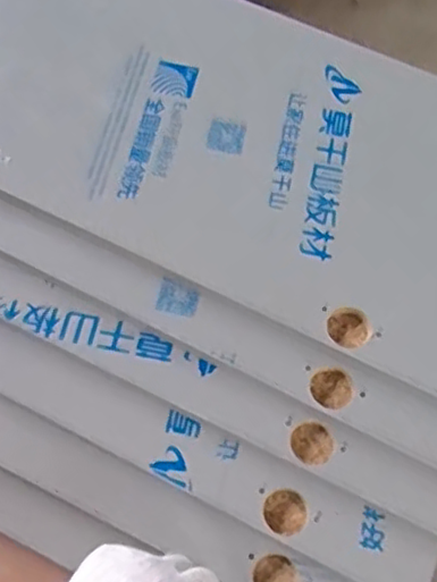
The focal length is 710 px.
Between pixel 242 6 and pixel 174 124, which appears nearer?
pixel 174 124

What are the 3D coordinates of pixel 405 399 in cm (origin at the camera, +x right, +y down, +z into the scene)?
(14.9, 8.6, 56.4)

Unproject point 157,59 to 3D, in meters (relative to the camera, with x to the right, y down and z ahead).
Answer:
(-0.061, -0.232, 0.701)

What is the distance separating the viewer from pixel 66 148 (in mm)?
645

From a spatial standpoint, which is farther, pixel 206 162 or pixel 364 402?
pixel 206 162

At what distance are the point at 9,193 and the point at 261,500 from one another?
339 mm

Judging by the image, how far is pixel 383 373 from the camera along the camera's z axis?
1.869 feet

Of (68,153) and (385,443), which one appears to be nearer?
(385,443)

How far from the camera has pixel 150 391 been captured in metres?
0.598

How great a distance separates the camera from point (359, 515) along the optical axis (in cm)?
56.2

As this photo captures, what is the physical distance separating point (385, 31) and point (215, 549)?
176.4 centimetres

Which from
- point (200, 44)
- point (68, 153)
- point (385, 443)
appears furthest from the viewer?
point (200, 44)

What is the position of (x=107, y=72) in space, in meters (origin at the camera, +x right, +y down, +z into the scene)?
(-0.110, -0.216, 0.691)

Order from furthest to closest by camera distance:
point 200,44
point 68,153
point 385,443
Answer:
1. point 200,44
2. point 68,153
3. point 385,443

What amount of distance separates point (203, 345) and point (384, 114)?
28.9cm

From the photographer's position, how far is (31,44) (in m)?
0.706

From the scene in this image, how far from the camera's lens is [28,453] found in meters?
0.647

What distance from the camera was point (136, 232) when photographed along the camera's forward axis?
0.614 meters

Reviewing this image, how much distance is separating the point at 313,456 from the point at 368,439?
4.7cm

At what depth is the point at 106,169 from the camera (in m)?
0.636

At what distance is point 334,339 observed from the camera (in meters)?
0.588

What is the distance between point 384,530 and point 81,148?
41.8 centimetres

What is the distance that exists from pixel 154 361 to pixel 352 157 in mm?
262
